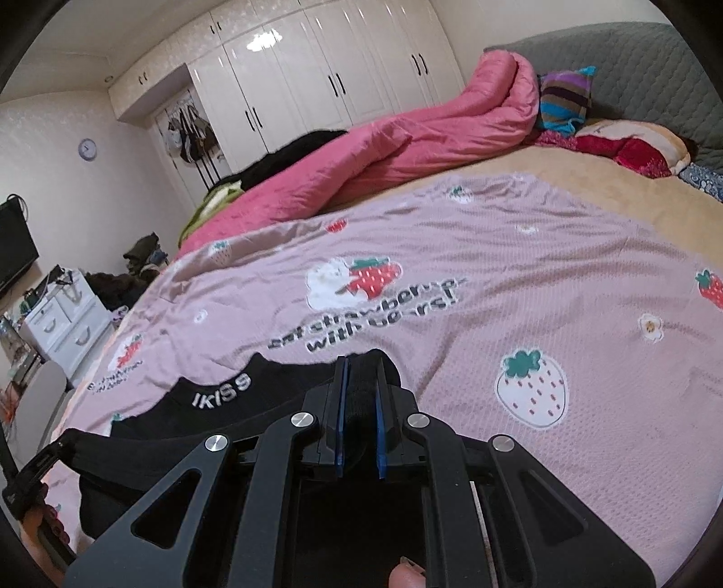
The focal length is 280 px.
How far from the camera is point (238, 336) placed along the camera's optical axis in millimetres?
385

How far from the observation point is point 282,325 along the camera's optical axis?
374mm

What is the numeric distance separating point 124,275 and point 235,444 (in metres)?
2.06

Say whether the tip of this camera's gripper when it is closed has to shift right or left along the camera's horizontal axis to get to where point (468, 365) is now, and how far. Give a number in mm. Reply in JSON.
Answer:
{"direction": "right", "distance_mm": 93}

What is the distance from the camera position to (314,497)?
0.529ft

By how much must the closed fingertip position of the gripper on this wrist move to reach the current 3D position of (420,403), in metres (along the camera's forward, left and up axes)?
(0.084, -0.050, -0.051)

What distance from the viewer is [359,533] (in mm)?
141

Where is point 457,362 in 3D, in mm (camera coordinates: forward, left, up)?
(229, -87, -57)

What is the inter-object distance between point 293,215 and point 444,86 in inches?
93.72

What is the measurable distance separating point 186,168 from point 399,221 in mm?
3235

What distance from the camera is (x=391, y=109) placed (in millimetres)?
2082

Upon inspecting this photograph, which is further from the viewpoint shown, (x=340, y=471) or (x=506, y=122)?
(x=506, y=122)

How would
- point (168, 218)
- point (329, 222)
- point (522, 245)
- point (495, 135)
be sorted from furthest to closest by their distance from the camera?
point (168, 218) → point (495, 135) → point (329, 222) → point (522, 245)

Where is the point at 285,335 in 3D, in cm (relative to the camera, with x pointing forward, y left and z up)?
(35.2, 9.6, -5.0)

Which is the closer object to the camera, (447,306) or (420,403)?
(420,403)

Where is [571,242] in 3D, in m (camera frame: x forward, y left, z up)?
(0.278, -0.276, 0.071)

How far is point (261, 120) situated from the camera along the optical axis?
200.5 cm

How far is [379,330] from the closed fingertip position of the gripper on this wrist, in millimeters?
168

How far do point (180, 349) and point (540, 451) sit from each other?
494mm

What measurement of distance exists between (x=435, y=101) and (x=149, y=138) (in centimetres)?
325.4

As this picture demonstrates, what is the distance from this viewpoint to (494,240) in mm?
354

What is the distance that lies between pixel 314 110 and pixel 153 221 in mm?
1949

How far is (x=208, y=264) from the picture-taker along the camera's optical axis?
0.60 meters

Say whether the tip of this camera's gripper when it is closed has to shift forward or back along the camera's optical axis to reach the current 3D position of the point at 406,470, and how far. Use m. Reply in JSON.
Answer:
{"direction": "back", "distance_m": 0.065}

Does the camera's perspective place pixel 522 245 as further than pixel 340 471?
Yes

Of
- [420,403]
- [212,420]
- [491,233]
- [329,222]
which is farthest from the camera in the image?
[329,222]

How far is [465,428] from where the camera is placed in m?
0.18
